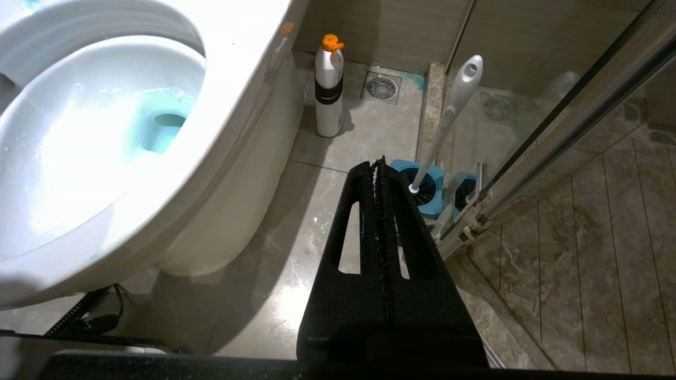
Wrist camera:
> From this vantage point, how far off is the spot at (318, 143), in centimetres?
83.6 cm
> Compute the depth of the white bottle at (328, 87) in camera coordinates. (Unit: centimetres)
69.3 cm
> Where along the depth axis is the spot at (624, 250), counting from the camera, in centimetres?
73.6 cm
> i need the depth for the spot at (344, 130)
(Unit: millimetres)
857 mm
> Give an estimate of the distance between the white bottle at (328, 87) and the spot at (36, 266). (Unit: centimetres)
54.2 cm
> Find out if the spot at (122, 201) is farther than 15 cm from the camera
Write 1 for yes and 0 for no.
1
